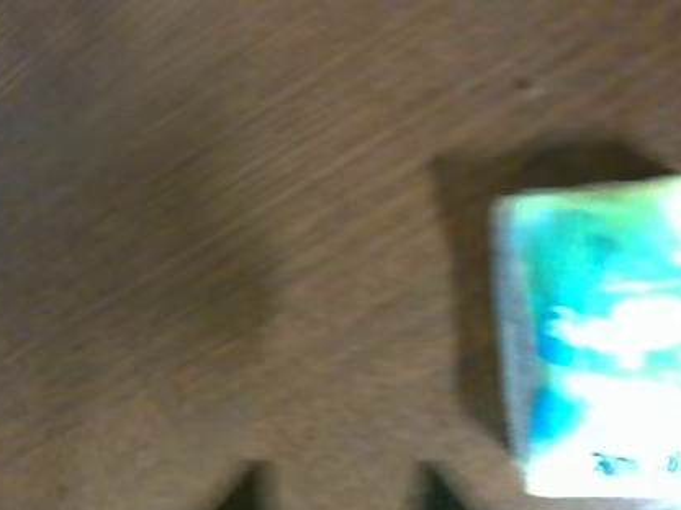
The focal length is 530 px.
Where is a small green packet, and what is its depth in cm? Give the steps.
Location: (626, 255)
Edges: (622, 183), (632, 495)
Apparent span = √((632 − 622)² + (495 − 183)²) = 312 px
Physical span ≈ 7.1 cm
Distance from the camera = focal length × physical span ÷ apparent span = 530 × 7.1 ÷ 312 = 12.1 cm
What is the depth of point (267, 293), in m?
0.162
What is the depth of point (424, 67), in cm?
15.0
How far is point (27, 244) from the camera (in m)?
0.174
